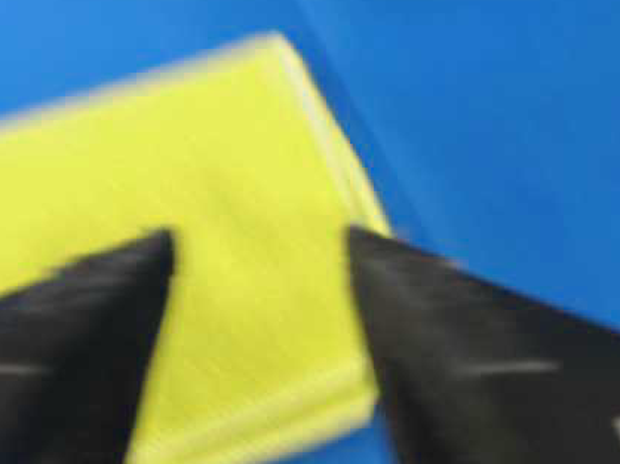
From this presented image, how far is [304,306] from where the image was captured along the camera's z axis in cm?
32.0

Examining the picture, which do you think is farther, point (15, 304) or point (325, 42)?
point (325, 42)

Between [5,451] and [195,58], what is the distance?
31.1cm

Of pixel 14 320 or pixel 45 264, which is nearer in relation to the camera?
pixel 14 320

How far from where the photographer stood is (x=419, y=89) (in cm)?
37.6

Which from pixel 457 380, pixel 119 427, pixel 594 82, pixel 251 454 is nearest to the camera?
pixel 457 380

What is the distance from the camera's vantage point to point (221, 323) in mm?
316

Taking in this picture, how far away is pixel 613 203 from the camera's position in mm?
350

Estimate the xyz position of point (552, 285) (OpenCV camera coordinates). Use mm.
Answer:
(83, 18, 334)

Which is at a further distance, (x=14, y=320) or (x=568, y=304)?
(x=568, y=304)

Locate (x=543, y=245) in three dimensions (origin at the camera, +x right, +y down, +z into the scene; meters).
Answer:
(0.082, 0.005, 0.341)

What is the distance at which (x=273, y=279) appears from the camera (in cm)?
32.5

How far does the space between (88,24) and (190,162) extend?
0.287ft

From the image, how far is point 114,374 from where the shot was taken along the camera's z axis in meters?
0.124

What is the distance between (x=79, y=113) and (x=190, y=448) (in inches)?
5.31

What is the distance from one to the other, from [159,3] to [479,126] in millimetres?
141

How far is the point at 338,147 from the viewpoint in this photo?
352mm

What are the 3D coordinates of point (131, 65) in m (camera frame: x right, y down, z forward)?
(-0.071, -0.066, 0.378)

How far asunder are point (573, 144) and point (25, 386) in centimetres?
30.6

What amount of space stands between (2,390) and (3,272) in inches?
9.71

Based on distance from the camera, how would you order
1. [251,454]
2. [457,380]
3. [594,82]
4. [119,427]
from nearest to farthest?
1. [457,380]
2. [119,427]
3. [251,454]
4. [594,82]

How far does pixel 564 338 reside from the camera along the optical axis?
96mm

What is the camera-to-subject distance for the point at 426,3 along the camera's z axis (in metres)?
0.399
